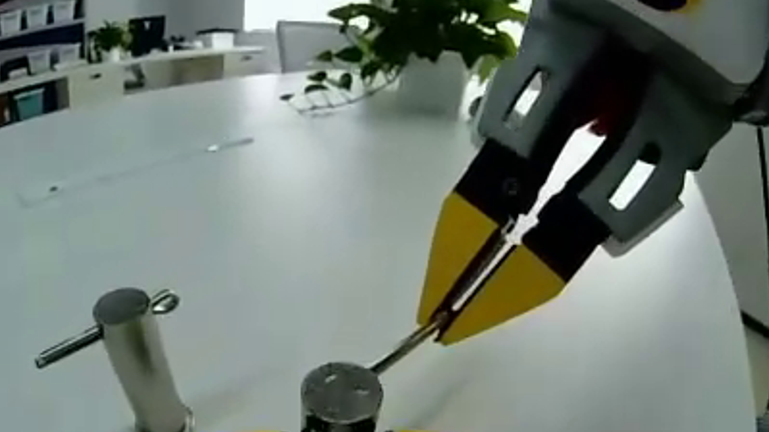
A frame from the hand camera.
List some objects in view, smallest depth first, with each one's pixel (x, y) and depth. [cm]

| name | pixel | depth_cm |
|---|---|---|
| green potted plant | [108, 41] | 246.2 |
| black computer monitor | [147, 35] | 291.4 |
| white storage bin | [35, 16] | 309.5 |

